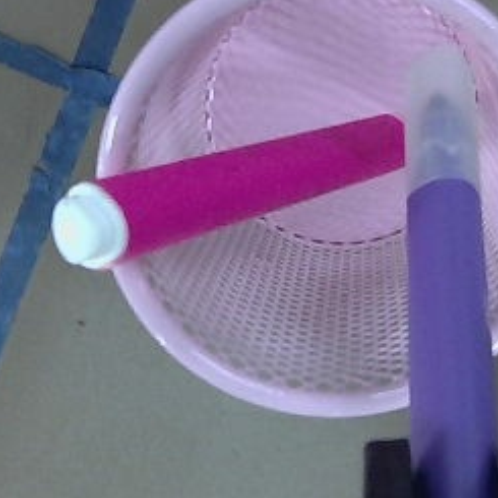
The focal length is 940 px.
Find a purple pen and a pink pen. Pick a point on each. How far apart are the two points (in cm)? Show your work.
Purple pen: pixel (452, 381), depth ~ 15.8 cm
Pink pen: pixel (131, 214), depth ~ 16.2 cm
Offset across the image ~ 6.1 cm
Depth offset = 16.2 - 15.8 = 0.4 cm
Straight-line distance = sqrt(offset across the image**2 + depth offset**2) = sqrt(6.1**2 + 0.4**2) = 6.1 cm
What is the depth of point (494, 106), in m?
0.204
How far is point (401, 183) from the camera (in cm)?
27.5
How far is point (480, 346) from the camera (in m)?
0.164
